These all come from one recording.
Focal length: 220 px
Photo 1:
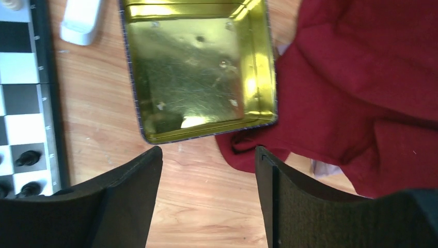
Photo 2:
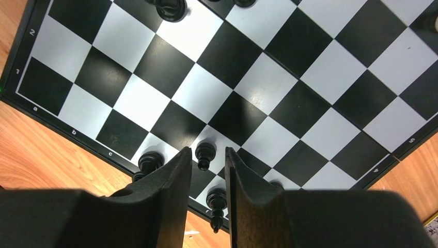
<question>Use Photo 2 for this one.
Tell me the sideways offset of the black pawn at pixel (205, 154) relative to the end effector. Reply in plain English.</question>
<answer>Close to 3 mm to the left.</answer>
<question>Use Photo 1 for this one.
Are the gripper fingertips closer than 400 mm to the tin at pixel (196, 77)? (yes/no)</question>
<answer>yes</answer>
